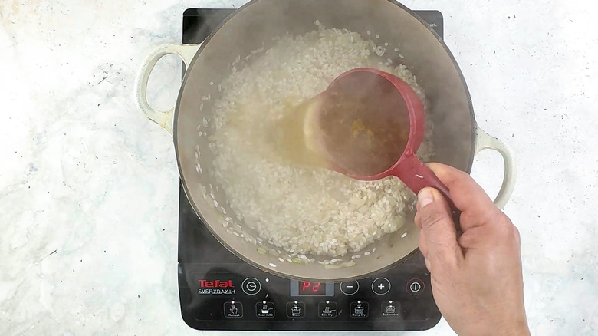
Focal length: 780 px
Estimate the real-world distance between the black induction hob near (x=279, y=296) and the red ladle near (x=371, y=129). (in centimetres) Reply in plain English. Going straight from the black induction hob near (x=279, y=296) to the red ladle near (x=371, y=129) covers 19.3 cm.
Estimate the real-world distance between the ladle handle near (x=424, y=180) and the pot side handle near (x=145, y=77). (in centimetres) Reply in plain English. Going straight from the ladle handle near (x=424, y=180) to the pot side handle near (x=145, y=77) covers 27.1 cm.
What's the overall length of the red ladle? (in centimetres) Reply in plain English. The longest side of the red ladle is approximately 17.7 cm.
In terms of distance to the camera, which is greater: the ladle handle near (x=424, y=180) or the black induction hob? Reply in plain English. Between the black induction hob and the ladle handle near (x=424, y=180), the one that lies farther from the camera is the black induction hob.
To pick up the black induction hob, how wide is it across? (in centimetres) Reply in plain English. The black induction hob is roughly 29.0 cm across.
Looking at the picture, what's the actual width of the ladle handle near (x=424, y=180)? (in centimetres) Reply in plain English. The ladle handle near (x=424, y=180) measures 2.4 cm across.
